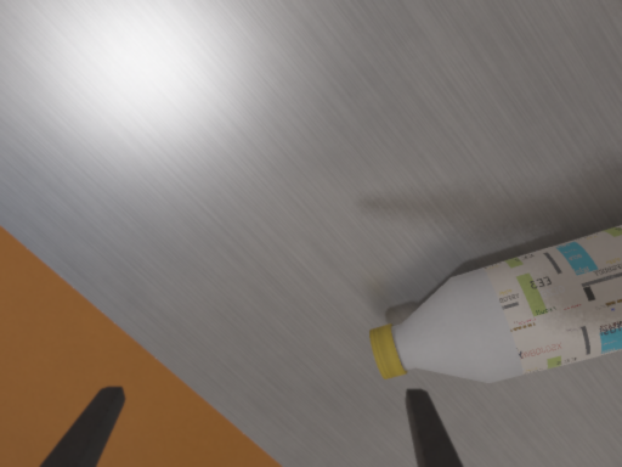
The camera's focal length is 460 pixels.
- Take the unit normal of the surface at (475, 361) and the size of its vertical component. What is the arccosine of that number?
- 26°
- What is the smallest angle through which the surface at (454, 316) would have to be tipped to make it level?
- 59°
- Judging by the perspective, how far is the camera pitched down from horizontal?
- 65°
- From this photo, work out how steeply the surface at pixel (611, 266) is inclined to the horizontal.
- 57°
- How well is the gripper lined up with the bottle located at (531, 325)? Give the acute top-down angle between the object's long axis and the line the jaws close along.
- 23°
